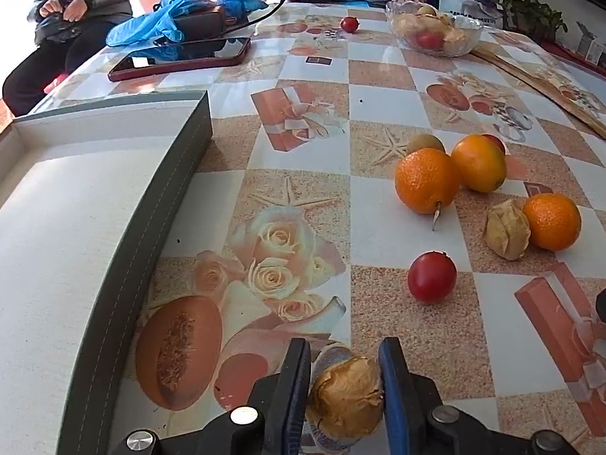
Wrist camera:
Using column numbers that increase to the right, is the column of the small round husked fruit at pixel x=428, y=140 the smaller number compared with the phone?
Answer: no
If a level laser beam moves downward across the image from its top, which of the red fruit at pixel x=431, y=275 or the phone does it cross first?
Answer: the phone
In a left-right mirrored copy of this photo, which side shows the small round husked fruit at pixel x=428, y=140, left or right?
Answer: left
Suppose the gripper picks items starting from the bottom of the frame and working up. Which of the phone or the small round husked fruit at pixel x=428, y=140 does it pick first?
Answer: the small round husked fruit
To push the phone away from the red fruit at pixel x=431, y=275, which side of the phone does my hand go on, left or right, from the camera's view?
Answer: right
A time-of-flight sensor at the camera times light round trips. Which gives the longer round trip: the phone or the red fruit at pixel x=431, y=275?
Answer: the phone
